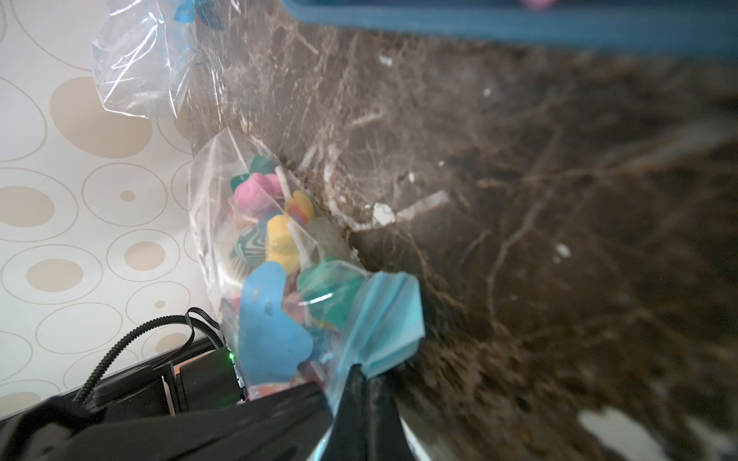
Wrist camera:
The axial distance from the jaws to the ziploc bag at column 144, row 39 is 17.3 centimeters.
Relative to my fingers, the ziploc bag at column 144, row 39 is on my left.
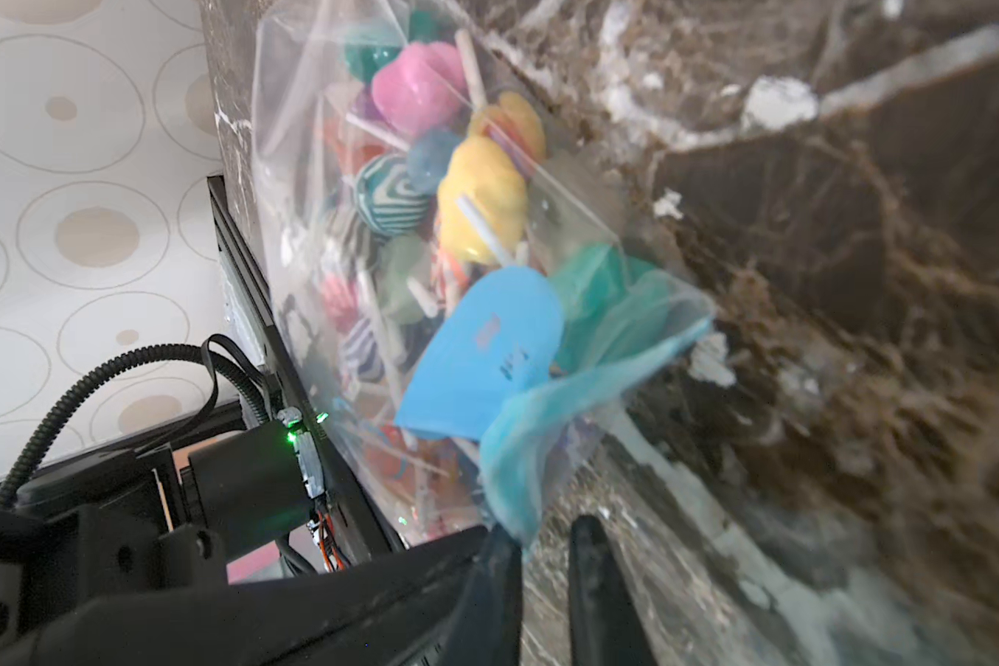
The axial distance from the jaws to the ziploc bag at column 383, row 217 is 5.6 centimeters.
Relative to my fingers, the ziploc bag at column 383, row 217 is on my left.
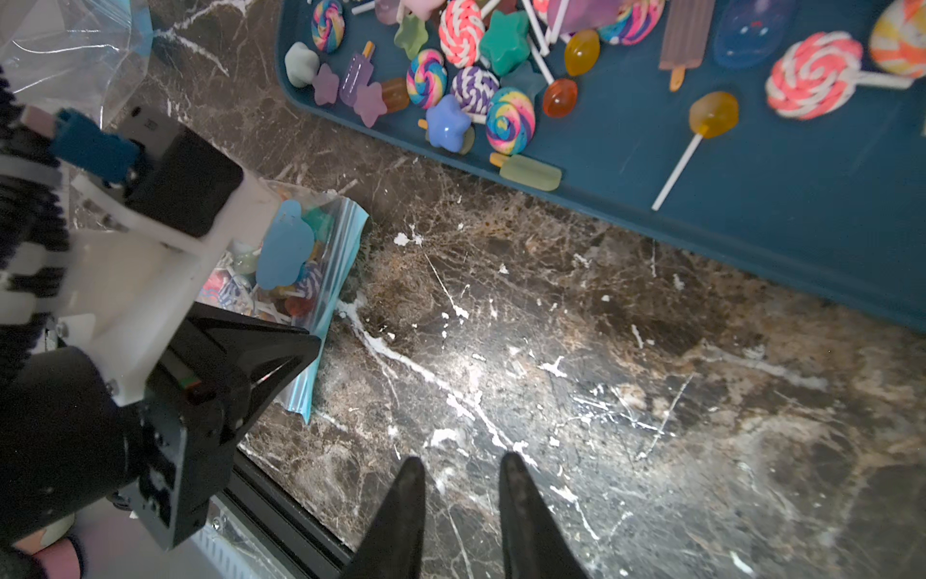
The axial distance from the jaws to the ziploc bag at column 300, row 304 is 13.4 centimeters.
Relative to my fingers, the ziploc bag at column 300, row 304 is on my left.
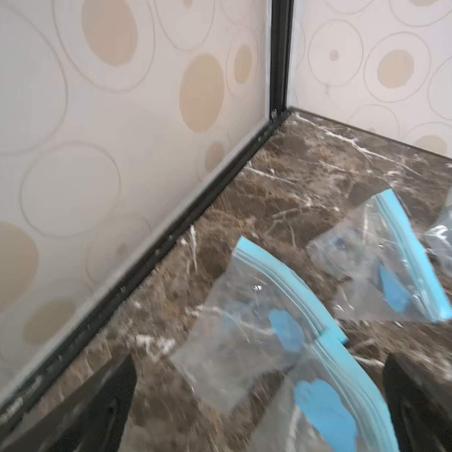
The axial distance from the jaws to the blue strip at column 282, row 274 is 15.2 centimeters.
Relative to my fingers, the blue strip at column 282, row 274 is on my right.
